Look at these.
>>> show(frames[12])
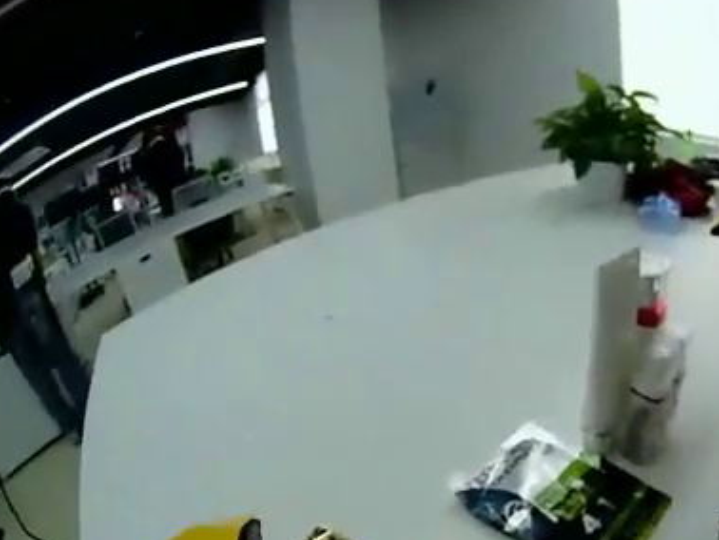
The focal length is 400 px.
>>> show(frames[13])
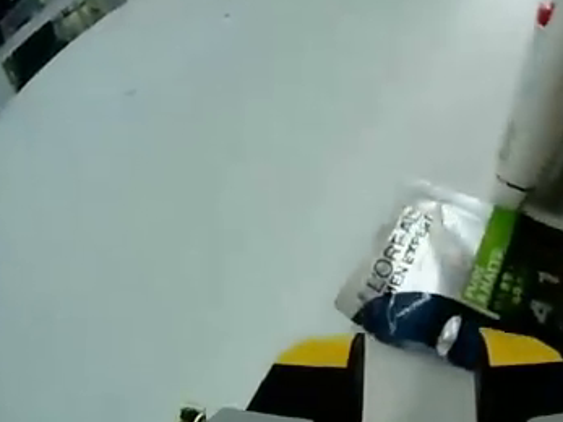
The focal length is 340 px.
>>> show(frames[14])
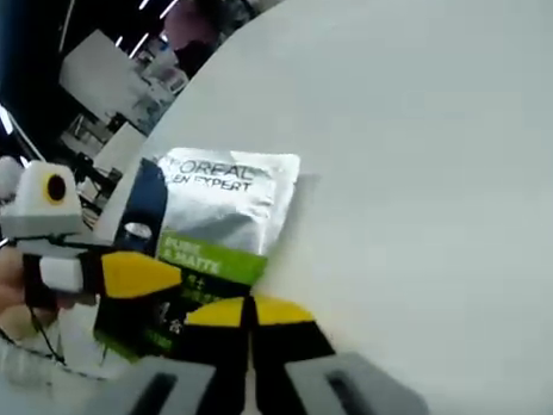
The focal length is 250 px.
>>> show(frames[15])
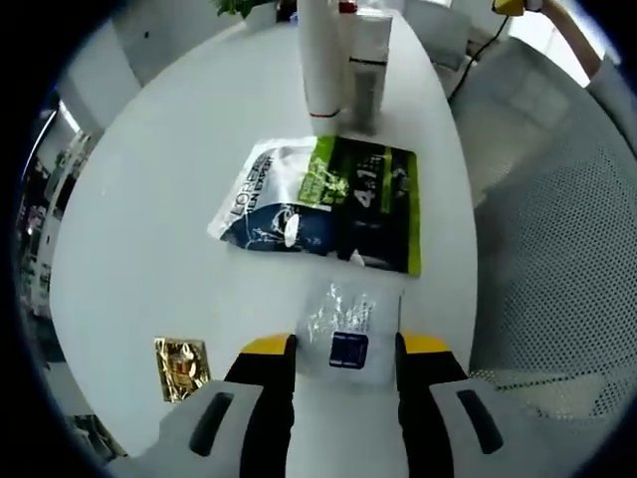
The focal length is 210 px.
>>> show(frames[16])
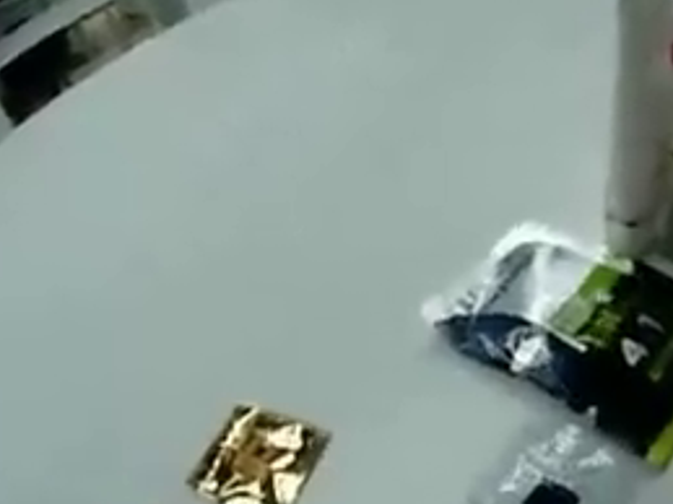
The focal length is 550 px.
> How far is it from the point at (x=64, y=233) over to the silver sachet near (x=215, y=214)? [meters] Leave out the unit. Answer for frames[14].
0.15
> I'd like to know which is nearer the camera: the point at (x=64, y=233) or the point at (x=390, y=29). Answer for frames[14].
point at (x=64, y=233)
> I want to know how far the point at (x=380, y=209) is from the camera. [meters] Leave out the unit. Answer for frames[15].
0.16
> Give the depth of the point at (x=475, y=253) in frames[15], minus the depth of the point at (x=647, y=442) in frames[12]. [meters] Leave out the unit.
-0.09
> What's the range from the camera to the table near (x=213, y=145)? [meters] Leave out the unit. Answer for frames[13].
0.31
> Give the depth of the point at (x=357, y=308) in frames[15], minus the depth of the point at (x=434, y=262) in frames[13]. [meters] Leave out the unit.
-0.05
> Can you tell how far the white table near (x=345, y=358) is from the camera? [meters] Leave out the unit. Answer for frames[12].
0.53
